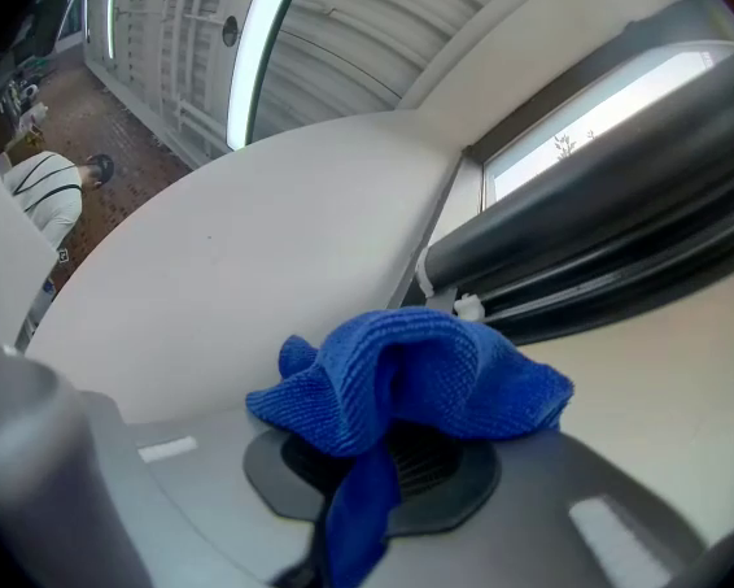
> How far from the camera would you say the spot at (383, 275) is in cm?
24.1 centimetres
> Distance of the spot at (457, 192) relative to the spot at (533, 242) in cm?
34.5 centimetres
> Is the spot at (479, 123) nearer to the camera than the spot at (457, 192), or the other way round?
the spot at (457, 192)
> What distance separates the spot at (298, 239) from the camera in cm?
20.4 centimetres
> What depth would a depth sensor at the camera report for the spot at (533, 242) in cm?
9.6 centimetres
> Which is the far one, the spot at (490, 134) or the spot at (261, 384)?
the spot at (490, 134)
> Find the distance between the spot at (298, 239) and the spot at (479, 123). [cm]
92.2 centimetres
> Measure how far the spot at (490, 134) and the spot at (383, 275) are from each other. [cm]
87.3 centimetres
